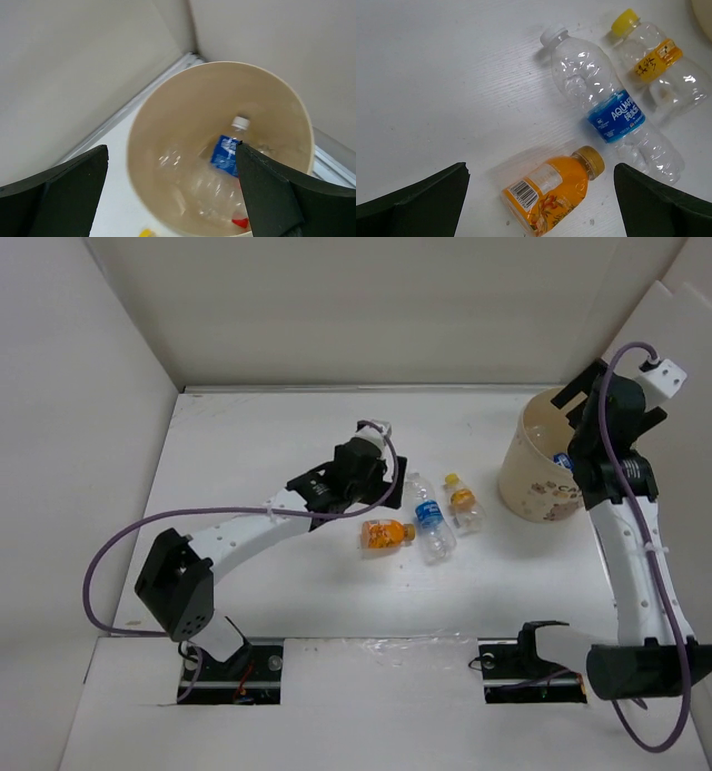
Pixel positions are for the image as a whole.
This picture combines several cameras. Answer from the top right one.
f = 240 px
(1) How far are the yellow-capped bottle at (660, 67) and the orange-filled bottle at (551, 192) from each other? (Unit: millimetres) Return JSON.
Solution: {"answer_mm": 195}
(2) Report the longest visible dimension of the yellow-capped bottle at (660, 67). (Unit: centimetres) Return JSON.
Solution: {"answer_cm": 14.5}
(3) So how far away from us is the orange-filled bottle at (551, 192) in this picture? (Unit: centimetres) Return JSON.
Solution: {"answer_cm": 24.6}
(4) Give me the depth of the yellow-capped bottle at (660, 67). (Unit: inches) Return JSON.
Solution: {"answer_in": 11.3}
